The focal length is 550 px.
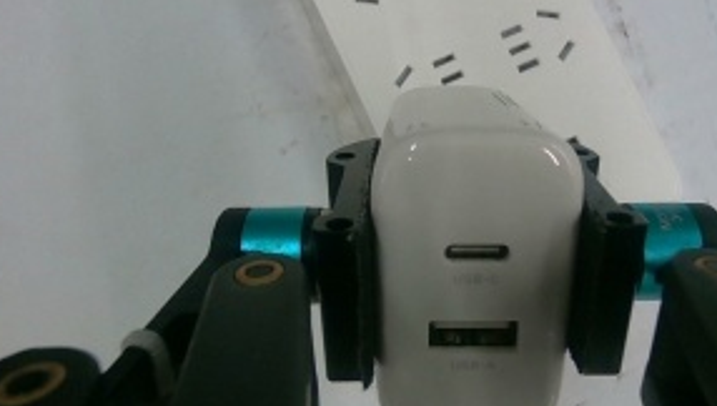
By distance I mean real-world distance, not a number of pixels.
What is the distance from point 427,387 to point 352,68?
4.47 inches

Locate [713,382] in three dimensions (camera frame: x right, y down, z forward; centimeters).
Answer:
(4.0, 2.0, 5.7)

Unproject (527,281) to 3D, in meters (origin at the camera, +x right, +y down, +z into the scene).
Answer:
(0.028, 0.013, 0.086)

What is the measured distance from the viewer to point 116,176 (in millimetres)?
205

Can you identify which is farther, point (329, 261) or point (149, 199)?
point (149, 199)

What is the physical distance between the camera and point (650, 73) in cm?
20.6

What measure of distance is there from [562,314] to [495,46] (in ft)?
0.374

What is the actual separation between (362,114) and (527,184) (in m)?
0.111

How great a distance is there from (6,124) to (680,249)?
0.723ft

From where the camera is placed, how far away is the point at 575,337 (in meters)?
0.088

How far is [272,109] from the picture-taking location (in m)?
0.207

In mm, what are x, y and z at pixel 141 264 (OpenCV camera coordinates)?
(-76, 22, 201)

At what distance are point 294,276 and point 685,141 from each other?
189 millimetres

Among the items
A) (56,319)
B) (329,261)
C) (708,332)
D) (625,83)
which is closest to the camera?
(708,332)

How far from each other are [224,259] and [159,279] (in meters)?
0.121

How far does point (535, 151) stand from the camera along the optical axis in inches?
3.20

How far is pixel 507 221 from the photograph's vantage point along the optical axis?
0.084 meters

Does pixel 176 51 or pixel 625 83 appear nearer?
pixel 625 83

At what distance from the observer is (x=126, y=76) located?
20.9cm

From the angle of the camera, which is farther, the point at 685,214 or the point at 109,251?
the point at 109,251

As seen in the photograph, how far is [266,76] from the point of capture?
20.8 cm

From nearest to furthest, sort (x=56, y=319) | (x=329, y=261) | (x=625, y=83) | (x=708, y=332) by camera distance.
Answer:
(x=708, y=332) → (x=329, y=261) → (x=625, y=83) → (x=56, y=319)

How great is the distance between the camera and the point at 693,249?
75 mm
